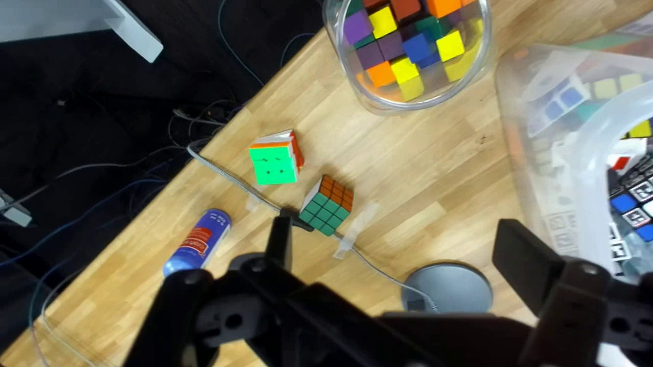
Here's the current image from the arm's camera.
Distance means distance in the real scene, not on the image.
How far would I have to move to get from point (356, 229) to point (72, 93) in a straight line?
Around 139.7 cm, point to point.
Is point (356, 229) at a shallower depth than point (571, 87)? (Y/N)
N
What is the Euclidean distance between point (594, 271) and point (616, 329)?
Roughly 2.0 cm.
Not the pixel distance, the real one: how far is point (485, 149) from point (571, 87)?
roughly 18.8 cm
